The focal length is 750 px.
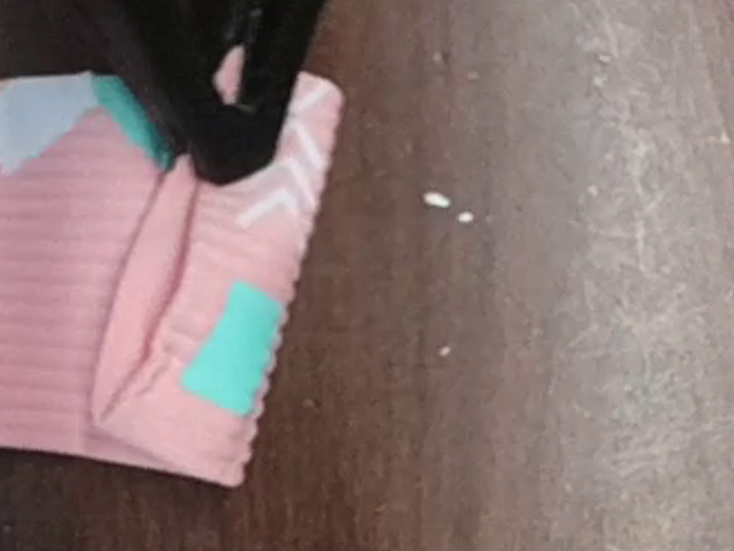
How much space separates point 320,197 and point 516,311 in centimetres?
4.9

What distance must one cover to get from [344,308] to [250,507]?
48mm

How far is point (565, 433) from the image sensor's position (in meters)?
0.155

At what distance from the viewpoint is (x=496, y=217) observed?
0.160m

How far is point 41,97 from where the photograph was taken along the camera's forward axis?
0.506 ft

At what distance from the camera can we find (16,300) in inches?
5.93

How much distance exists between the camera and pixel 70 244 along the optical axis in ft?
0.496

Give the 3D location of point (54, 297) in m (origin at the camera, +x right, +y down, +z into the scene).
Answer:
(-0.066, 0.004, 0.151)

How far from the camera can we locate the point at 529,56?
0.164 m

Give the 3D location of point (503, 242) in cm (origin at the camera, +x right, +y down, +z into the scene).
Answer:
(2.9, -0.7, 16.0)

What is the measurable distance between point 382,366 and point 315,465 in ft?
0.083

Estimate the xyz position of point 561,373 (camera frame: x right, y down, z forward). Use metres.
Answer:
(0.042, 0.021, 0.157)

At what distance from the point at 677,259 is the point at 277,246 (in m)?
0.087

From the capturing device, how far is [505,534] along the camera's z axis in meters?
0.154

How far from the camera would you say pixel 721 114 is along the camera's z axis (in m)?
0.161

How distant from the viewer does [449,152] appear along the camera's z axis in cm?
16.2

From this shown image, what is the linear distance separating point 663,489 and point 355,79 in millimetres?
114

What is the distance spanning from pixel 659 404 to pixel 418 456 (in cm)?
5.4
